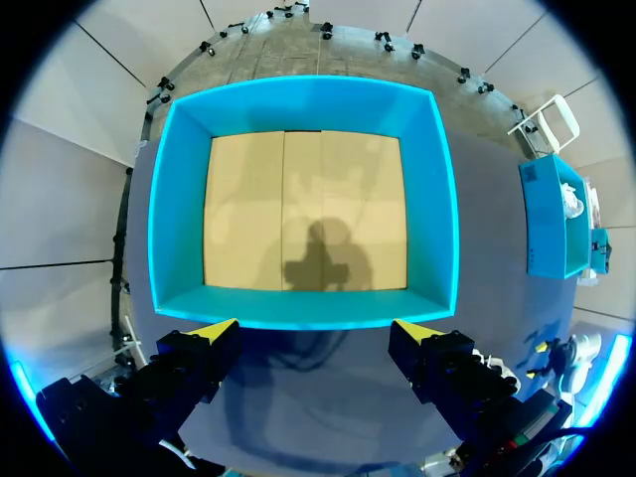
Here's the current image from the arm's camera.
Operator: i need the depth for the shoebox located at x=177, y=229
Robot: 25.7 centimeters
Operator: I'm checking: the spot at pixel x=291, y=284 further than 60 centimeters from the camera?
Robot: no
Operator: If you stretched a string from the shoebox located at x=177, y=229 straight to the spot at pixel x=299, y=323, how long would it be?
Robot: 21.8 centimeters
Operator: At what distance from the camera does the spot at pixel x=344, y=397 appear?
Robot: 34.2 centimeters
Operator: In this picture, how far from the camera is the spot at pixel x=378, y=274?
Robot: 33.6 centimeters
